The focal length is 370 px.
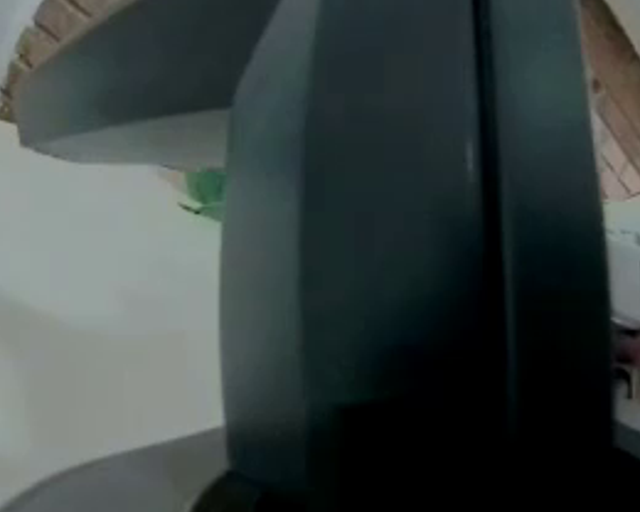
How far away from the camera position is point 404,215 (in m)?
0.062

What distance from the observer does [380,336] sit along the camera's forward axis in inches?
2.52

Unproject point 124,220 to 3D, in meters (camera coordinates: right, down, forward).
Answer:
(-0.174, -0.028, 0.338)

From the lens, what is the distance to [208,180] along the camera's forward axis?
430 millimetres

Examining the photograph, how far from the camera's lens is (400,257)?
0.062 metres

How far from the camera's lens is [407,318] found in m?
0.061

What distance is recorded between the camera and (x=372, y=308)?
0.212ft

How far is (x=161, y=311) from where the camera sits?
0.994ft

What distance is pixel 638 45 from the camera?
459mm

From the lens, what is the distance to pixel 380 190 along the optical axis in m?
0.064
